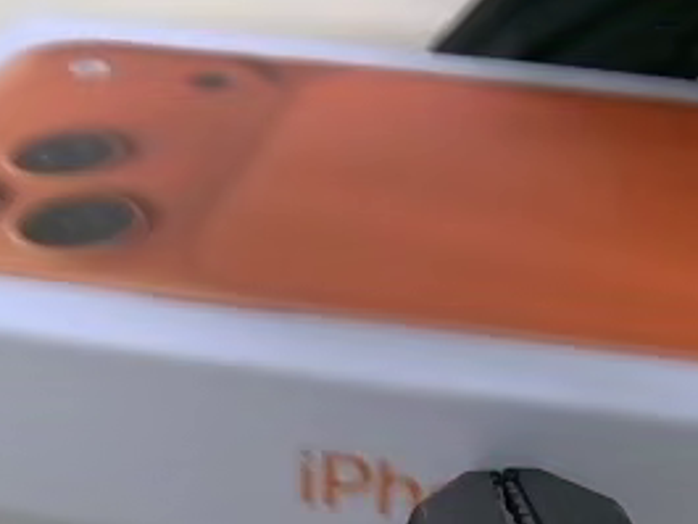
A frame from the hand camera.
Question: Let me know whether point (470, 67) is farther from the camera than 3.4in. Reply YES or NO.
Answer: YES

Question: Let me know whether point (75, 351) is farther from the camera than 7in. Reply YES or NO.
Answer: NO

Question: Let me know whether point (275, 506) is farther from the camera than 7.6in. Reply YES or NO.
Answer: NO

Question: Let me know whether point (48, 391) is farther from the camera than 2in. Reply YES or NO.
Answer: YES

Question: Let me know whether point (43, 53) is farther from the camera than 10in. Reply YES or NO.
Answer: NO

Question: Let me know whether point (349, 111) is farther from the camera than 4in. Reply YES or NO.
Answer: YES

